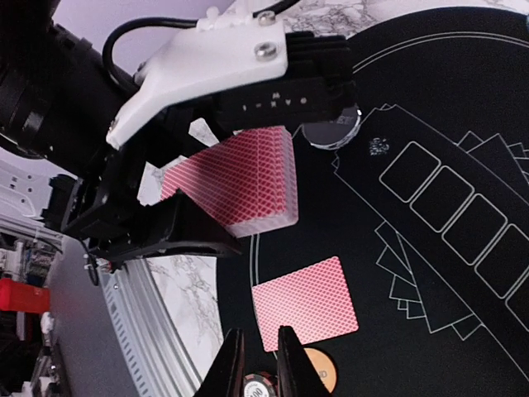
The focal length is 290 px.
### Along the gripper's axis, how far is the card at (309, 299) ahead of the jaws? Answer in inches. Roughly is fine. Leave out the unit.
4

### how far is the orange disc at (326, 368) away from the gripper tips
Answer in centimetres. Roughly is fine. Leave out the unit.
14

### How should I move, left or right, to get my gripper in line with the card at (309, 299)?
right

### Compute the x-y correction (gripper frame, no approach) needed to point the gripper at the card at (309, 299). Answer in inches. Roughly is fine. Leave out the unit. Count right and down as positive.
(2, 3)

